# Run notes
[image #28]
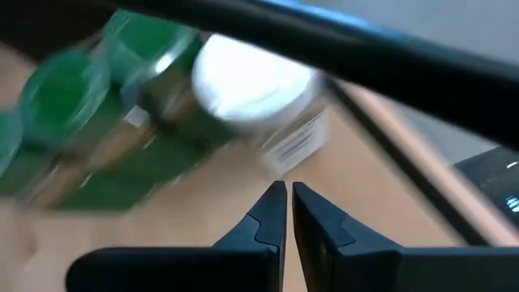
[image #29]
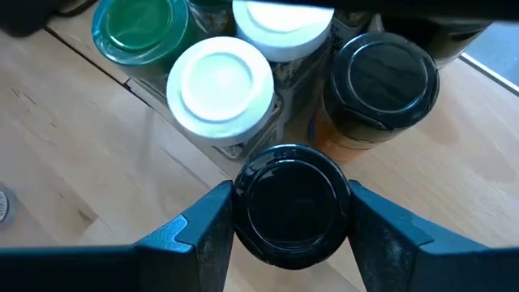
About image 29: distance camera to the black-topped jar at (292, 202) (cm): 9.6
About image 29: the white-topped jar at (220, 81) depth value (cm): 10.8
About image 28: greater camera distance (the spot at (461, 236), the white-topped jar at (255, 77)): spot at (461, 236)
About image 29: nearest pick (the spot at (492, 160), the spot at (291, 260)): spot at (291, 260)
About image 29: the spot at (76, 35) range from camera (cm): 29.5
